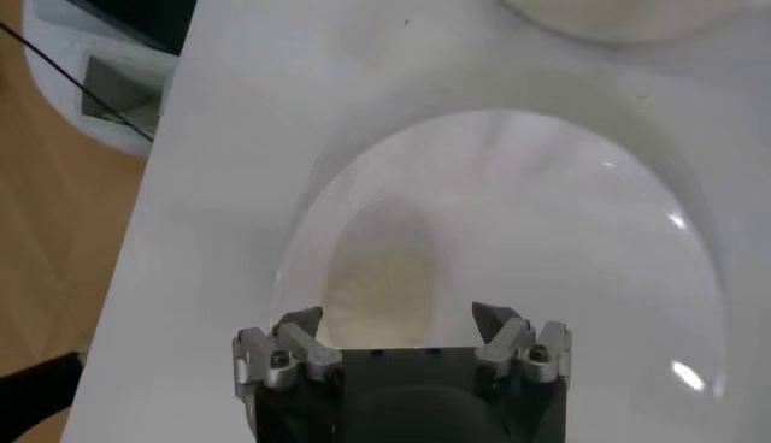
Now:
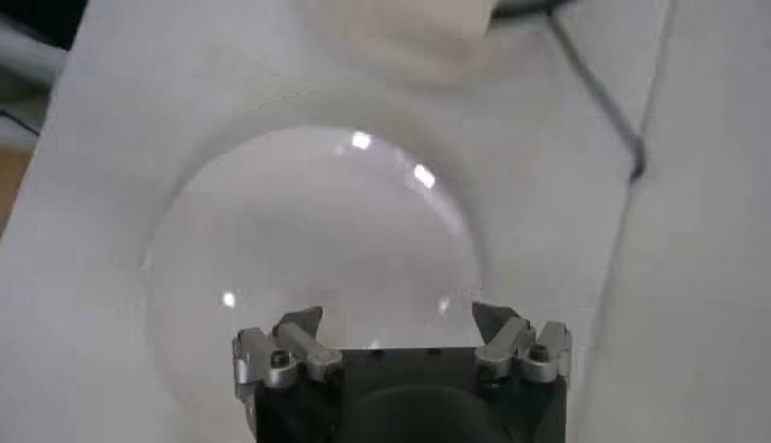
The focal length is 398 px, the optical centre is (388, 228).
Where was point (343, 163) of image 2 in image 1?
[519, 161]
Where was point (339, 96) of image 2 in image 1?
[506, 72]
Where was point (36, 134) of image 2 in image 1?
[150, 140]
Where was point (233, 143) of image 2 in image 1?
[372, 139]
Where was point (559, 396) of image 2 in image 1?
on the gripper
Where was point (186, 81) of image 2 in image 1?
[315, 63]
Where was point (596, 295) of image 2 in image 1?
out of view
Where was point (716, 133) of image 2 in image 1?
out of view
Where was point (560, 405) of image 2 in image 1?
on the gripper
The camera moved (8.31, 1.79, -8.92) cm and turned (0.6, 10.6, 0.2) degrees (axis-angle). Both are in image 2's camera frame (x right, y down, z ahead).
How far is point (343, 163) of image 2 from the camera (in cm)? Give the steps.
In image 1: (519, 161)
Lens distortion: small
With the camera's turn undone = (519, 161) rotated by (-0.6, -10.6, -0.2) degrees = (441, 168)
Parallax in x = 441 - 343 = 98 px
Pixels from centre = 441 - 388 = 53 px
Depth = (focal length × move right - pixels from centre × move ahead) / parallax = (398 × 8.31 - 53 × (-8.92)) / 98 = (3307.38 - (-472.76)) / 98 = 3780.14 / 98 = 38.6 cm
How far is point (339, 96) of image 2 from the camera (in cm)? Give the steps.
In image 1: (506, 72)
Lens distortion: small
With the camera's turn undone = (506, 72) rotated by (-0.6, -10.6, -0.2) degrees = (428, 82)
Parallax in x = 428 - 339 = 89 px
Pixels from centre = 428 - 388 = 40 px
Depth = (focal length × move right - pixels from centre × move ahead) / parallax = (398 × 8.31 - 40 × (-8.92)) / 89 = (3307.38 - (-356.8)) / 89 = 3664.18 / 89 = 41.2 cm
